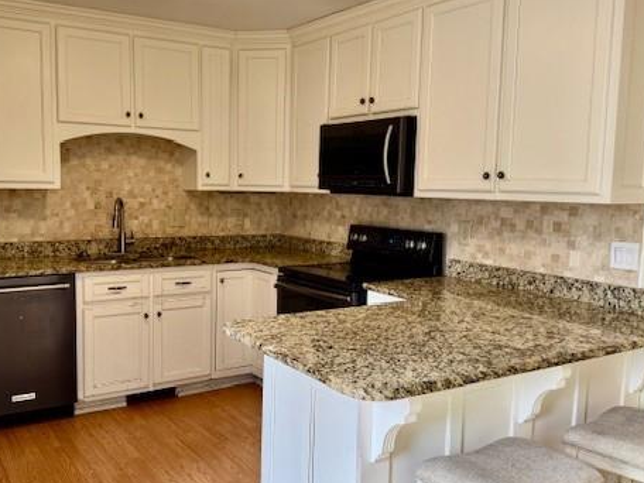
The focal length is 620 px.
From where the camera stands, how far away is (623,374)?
8.25 feet

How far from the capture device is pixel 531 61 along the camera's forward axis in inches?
103

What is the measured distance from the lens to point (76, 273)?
3340mm

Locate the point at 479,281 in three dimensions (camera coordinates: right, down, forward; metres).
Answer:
(0.80, 0.20, 3.22)

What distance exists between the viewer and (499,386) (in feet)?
6.80

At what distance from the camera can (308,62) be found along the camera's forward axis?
12.7ft

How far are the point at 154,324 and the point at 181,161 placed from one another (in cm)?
120

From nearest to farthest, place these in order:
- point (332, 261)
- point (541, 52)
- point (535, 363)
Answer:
point (535, 363)
point (541, 52)
point (332, 261)

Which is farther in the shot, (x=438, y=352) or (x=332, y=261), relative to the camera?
(x=332, y=261)

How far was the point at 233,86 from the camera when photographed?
4079 mm

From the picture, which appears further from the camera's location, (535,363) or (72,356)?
(72,356)

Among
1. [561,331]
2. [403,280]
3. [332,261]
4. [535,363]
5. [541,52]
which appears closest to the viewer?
[535,363]

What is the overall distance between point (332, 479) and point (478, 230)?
1752mm

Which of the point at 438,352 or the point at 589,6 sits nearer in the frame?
the point at 438,352

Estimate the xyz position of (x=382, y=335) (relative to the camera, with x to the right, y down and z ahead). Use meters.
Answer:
(0.19, 0.30, 2.01)

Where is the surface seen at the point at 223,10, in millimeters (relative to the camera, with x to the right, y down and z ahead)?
(-565, -1325, 3519)

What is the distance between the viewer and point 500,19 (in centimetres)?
272

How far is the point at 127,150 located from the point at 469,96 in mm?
2291

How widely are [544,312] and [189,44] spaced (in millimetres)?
2677

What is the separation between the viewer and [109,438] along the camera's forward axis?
10.5ft

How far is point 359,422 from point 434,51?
1944mm

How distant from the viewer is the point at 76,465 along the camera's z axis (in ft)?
9.47

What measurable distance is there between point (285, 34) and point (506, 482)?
3148mm
